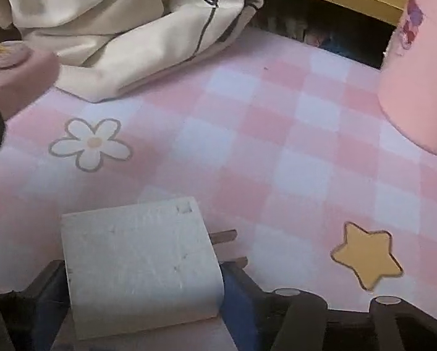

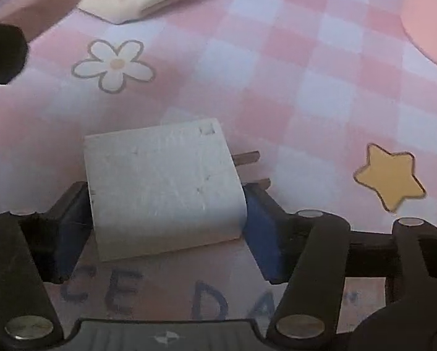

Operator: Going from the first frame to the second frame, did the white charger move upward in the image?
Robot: yes
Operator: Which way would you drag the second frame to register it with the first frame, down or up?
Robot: down
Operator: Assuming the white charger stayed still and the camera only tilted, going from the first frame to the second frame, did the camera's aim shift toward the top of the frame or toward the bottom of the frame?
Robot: toward the bottom of the frame
